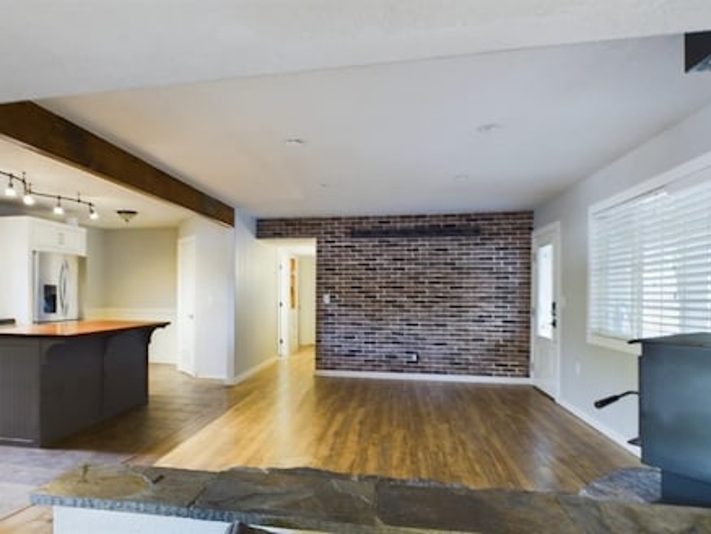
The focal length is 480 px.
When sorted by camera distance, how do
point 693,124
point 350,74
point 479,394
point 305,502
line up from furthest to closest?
point 479,394 > point 693,124 > point 350,74 > point 305,502

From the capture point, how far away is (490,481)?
10.6 ft

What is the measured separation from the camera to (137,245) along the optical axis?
7.50 m

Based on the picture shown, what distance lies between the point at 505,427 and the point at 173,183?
373 cm

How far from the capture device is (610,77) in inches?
98.6

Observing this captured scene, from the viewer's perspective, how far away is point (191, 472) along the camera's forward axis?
4.09ft

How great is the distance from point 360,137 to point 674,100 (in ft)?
5.79

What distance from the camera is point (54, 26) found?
3.88ft

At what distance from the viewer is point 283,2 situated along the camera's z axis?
1.13 m

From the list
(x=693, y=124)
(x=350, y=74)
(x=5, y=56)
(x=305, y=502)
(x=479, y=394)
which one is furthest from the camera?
(x=479, y=394)

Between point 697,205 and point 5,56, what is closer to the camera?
point 5,56

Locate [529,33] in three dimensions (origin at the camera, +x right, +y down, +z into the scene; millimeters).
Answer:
(454, -619, 1338)

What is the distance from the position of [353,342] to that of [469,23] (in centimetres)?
596

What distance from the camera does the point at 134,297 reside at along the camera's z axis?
751cm

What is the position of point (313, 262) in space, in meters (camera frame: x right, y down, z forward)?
(-0.94, -0.09, 10.26)

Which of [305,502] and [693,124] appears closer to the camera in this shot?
[305,502]

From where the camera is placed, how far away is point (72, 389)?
3.80m

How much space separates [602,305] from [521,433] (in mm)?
1332

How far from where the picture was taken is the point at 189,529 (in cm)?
108

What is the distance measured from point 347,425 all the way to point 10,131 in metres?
3.40

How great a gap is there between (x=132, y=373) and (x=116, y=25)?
4197 mm

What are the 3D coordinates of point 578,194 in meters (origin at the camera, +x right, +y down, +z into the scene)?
(2.16, -0.71, 5.02)
